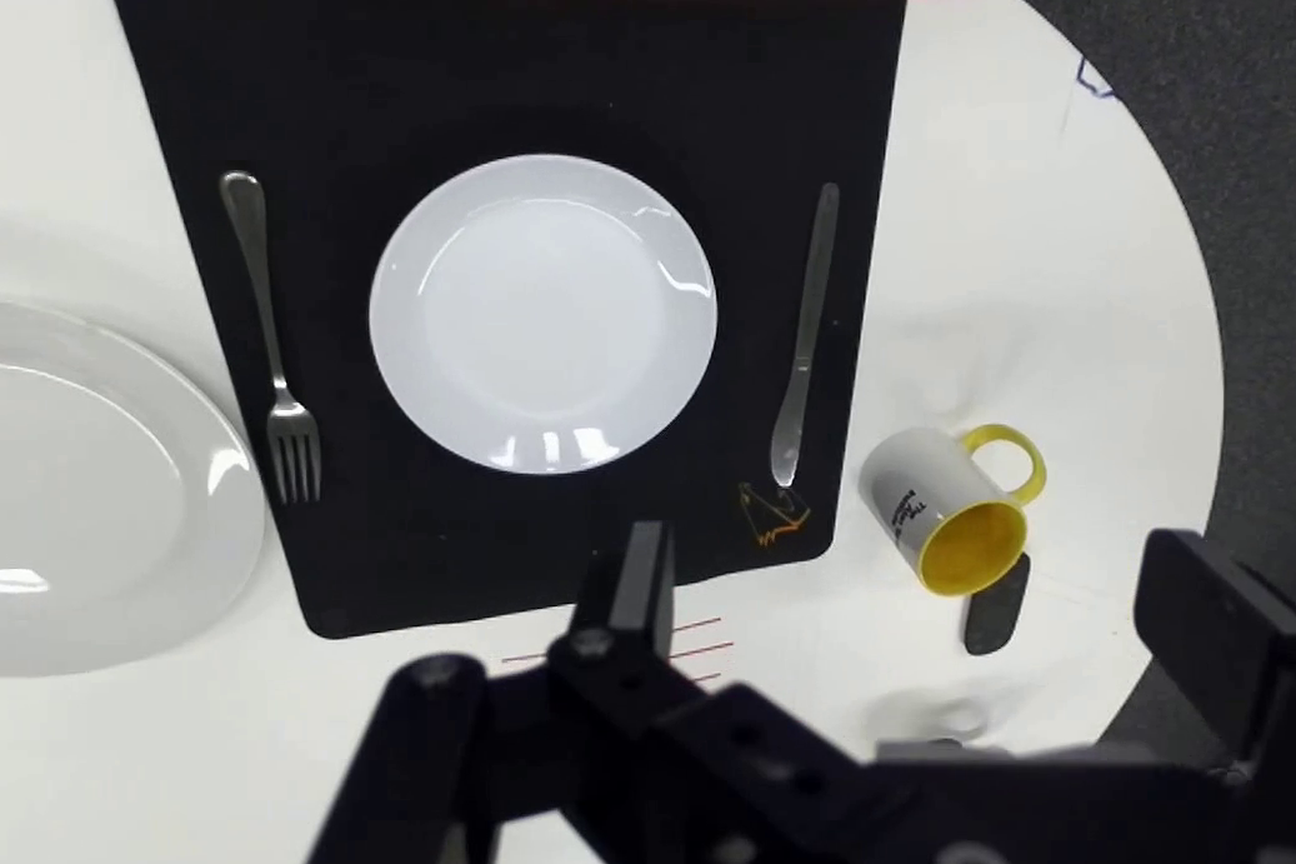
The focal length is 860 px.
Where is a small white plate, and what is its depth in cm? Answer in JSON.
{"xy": [544, 279], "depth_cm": 47.5}
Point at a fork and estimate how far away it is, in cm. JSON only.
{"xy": [289, 426], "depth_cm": 47.8}
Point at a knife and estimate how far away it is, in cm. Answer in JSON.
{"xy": [816, 270], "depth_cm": 52.7}
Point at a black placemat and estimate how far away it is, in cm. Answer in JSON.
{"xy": [722, 95], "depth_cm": 45.6}
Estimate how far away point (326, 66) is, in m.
0.397
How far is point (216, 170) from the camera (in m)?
0.405
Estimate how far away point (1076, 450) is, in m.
0.686
